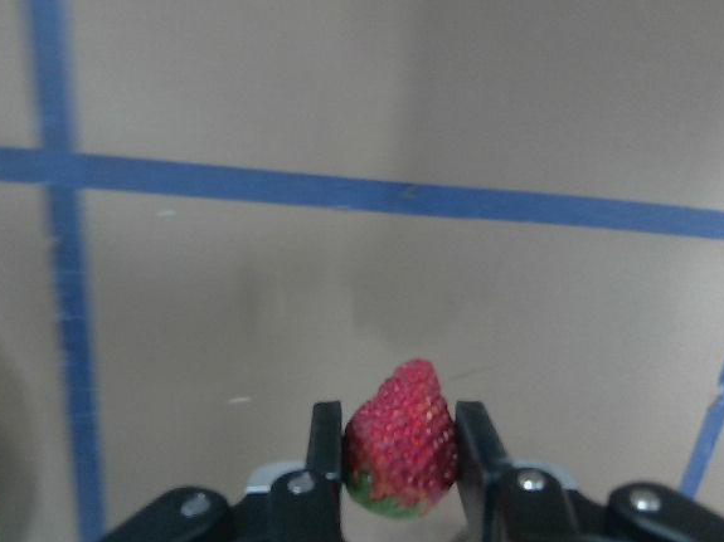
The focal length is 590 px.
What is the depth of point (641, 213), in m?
0.196
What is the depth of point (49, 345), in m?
0.180
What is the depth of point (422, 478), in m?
0.142
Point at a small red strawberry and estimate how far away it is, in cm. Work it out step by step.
Pixel: (399, 436)
Opposite edges: (397, 369), (403, 517)
Apparent span = sqrt((403 - 397)**2 + (517 - 369)**2) = 148 px
True span ~ 3.8 cm
Depth = focal length * true span / apparent span = 590 * 3.8 / 148 = 15.1 cm
